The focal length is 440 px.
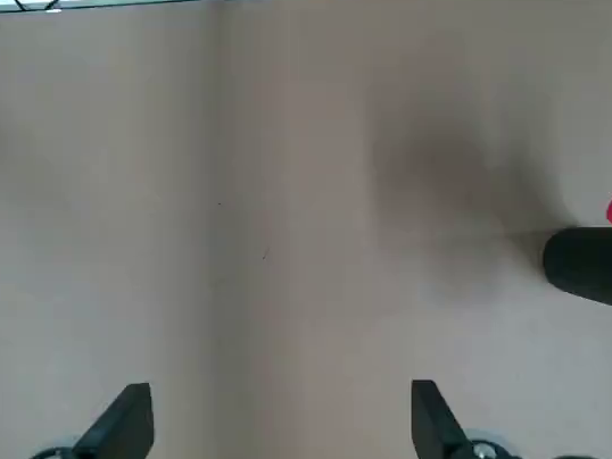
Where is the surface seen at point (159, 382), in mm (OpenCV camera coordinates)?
(-217, 227, 652)

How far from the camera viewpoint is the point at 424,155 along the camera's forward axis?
0.643 meters

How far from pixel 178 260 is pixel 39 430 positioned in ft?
1.081

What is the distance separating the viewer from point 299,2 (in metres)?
0.647

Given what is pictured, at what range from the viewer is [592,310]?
0.638 metres

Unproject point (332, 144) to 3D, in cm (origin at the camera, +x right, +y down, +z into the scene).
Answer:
(3.9, -12.4, 64.6)

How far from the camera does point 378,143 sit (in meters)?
0.644

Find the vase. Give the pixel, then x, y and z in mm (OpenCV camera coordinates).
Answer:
(590, 266), at (338, 44, 516)

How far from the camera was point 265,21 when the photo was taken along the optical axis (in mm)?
648

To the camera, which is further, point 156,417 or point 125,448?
point 156,417

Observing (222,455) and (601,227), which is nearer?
(601,227)

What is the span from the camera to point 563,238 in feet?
1.991

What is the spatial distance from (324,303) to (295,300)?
0.044 m

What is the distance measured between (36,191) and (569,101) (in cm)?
79.9

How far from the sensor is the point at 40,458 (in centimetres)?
9.8

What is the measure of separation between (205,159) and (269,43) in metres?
0.195

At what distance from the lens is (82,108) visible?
25.80 inches

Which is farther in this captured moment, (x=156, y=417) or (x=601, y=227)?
(x=156, y=417)
